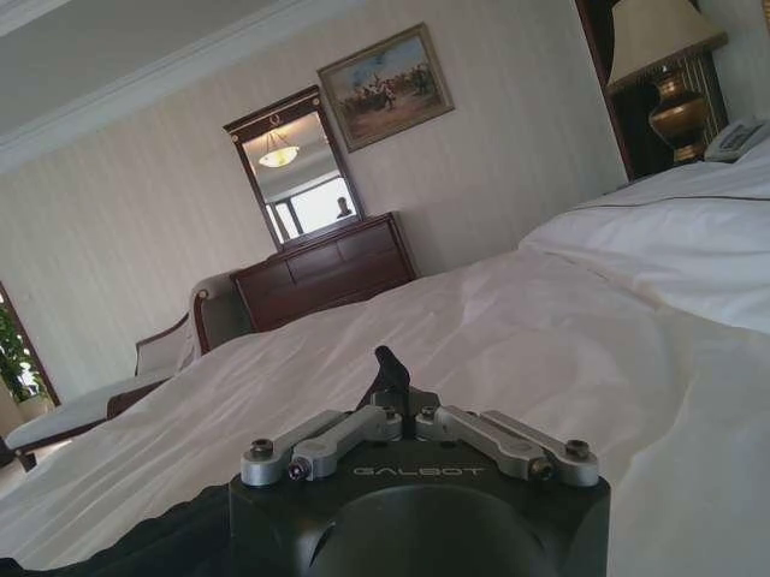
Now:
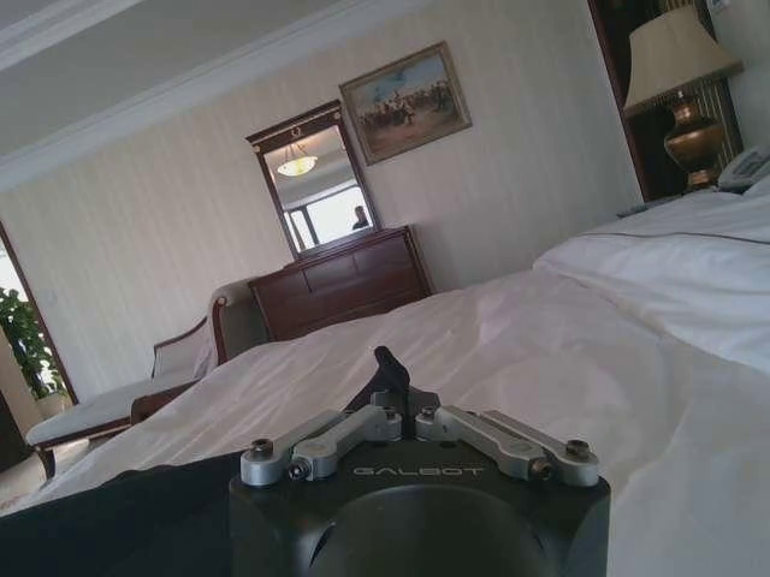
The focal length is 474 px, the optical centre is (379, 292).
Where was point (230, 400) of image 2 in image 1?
[204, 394]
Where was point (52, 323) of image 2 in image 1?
[29, 324]
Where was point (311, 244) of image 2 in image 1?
[295, 235]
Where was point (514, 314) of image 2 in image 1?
[499, 292]
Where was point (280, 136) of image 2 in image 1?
[259, 124]
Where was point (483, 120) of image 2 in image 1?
[465, 103]
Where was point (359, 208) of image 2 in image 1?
[342, 199]
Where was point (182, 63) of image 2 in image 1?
[153, 50]
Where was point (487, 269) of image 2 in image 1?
[474, 255]
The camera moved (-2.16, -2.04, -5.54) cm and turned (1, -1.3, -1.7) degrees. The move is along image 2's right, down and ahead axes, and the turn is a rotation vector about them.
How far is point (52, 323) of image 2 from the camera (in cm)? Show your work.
Same point in image 1: (29, 324)
Lens distortion: small
With the camera's turn undone = (29, 324) rotated by (-1, 1.3, 1.7) degrees = (44, 322)
Disparity in x = 44 - 52 = -8 px, too small to triangulate
Depth by eye ≈ 396.6 cm
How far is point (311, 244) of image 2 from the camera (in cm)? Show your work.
Same point in image 1: (295, 235)
Lens distortion: small
With the camera's turn undone = (295, 235) rotated by (-1, 1.3, 1.7) degrees = (308, 241)
Disparity in x = 308 - 311 = -3 px, too small to triangulate
Depth by eye ≈ 356.3 cm
